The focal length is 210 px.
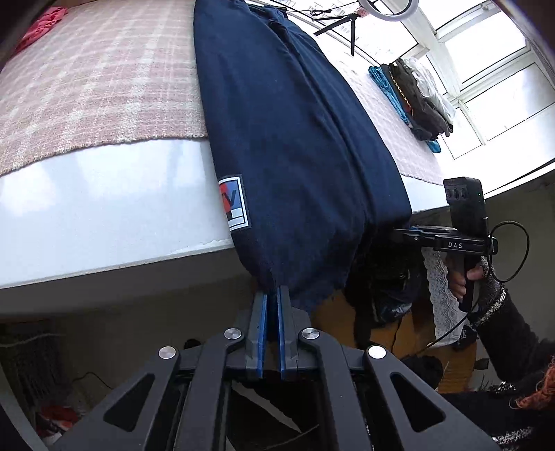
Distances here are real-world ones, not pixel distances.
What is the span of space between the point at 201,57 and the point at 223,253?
0.192 meters

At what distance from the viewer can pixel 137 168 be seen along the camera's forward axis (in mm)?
107

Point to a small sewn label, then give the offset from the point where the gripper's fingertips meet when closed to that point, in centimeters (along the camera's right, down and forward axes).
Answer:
(234,203), offset (-2.3, -5.2, -0.7)

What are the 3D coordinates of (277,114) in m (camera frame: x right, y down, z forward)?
(0.002, -0.101, 0.161)

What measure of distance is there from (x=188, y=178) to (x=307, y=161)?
0.091 metres

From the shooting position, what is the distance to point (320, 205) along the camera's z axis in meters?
0.152

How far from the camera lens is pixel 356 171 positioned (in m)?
0.187

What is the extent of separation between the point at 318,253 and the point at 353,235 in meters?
0.039

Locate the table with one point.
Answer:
(104, 215)

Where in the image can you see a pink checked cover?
(87,87)

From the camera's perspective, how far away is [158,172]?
116 mm

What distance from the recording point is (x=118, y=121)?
0.105m

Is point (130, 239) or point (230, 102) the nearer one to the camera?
point (130, 239)

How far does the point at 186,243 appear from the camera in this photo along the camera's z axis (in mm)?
114

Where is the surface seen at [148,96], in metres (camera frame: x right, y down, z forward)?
(-0.101, -0.109, 0.122)

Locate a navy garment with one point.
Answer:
(295, 139)

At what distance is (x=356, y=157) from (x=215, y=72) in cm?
15.5

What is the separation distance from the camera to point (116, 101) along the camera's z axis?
0.106 metres

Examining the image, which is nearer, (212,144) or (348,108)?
(212,144)

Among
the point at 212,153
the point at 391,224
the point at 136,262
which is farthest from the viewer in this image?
the point at 391,224

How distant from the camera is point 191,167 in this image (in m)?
0.129
